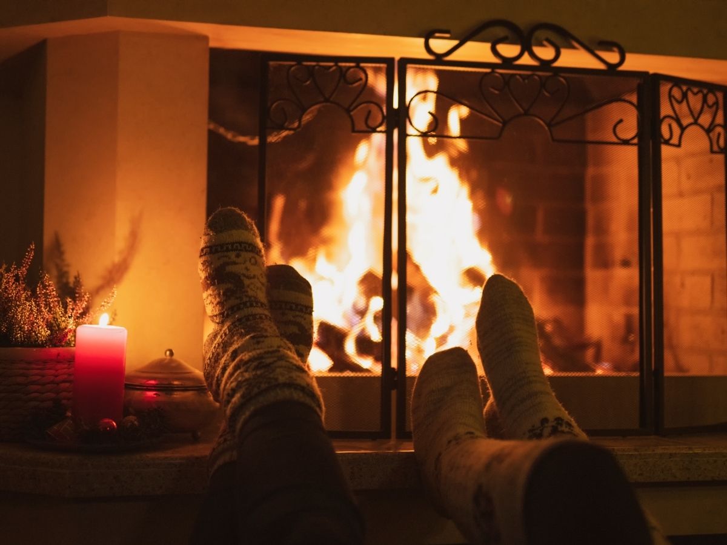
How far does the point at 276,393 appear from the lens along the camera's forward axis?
2.77 ft

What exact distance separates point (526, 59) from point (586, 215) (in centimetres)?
34

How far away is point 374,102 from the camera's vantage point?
1444 mm

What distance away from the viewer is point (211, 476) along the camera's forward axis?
3.13 ft

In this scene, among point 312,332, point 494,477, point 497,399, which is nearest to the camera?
point 494,477

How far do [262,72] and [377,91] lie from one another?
0.71ft

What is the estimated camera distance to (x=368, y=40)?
4.83 ft

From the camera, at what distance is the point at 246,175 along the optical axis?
160 cm

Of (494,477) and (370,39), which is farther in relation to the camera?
(370,39)

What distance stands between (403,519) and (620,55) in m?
0.94

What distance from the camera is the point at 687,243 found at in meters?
1.71

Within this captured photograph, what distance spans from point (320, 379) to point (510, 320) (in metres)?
0.40

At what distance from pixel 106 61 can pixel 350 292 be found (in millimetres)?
617

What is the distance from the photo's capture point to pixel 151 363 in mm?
1293

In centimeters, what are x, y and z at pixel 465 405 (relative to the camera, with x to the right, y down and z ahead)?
(14, 18, 109)

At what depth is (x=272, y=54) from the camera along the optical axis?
4.69ft

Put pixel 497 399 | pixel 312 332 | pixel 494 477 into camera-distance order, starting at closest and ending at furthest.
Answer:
1. pixel 494 477
2. pixel 497 399
3. pixel 312 332

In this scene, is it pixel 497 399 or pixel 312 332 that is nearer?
pixel 497 399

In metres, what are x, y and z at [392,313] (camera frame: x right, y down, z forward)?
(0.06, 0.08, 1.54)

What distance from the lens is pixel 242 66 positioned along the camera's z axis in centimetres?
159

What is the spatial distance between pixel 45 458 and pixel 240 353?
352 millimetres

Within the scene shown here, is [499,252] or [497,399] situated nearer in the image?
[497,399]

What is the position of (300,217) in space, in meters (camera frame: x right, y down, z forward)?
(-0.12, -0.10, 1.46)
